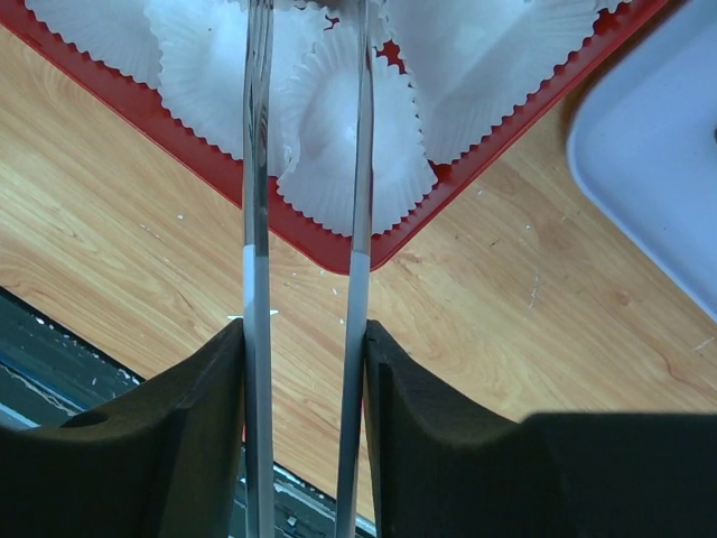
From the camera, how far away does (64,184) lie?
0.261 metres

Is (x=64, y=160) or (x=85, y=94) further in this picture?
(x=64, y=160)

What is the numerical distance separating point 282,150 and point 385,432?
14.7cm

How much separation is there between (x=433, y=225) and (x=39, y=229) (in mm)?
234

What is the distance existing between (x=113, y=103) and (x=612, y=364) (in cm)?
27.7

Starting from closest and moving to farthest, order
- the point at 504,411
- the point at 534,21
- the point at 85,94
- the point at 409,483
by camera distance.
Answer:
the point at 409,483, the point at 534,21, the point at 85,94, the point at 504,411

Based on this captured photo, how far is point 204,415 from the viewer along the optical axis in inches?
3.29

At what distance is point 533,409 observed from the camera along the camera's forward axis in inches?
11.82

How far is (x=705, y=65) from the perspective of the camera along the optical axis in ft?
0.622

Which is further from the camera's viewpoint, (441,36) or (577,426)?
(441,36)

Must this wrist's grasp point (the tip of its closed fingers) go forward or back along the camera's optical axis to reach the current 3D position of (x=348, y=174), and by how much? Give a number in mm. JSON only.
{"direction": "forward", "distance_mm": 73}

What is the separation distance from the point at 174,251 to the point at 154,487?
233 millimetres

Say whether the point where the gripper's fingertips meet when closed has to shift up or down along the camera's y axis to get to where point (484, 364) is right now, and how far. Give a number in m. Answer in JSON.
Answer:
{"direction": "down", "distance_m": 0.037}

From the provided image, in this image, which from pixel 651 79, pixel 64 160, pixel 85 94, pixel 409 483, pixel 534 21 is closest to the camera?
pixel 409 483

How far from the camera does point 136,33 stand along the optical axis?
185 mm

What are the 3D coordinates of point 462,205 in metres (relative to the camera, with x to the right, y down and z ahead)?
(0.050, -0.031, 0.236)

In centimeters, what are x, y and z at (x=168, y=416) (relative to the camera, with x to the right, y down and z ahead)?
(-2.9, 2.2, 7.1)

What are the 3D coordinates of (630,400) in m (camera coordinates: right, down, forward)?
(0.155, 0.076, 0.286)

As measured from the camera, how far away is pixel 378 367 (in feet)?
0.336

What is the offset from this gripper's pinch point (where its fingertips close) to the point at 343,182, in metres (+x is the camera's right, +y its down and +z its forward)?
(0.009, -0.058, 0.073)

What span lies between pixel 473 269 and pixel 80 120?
21.8 centimetres

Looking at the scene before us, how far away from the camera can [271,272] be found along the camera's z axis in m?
0.273

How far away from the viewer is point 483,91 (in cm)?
18.7

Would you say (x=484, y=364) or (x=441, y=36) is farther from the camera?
(x=484, y=364)

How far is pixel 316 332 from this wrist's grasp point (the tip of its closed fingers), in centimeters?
14.6

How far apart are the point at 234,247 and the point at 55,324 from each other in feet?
0.536

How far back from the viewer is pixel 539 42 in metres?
0.173
